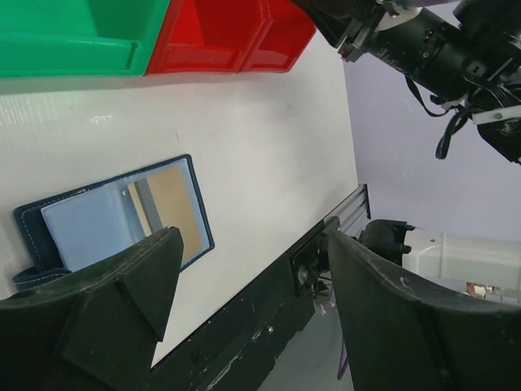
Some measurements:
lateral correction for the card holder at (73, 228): 12.7 cm to the left.
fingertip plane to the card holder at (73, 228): 3.8 cm.
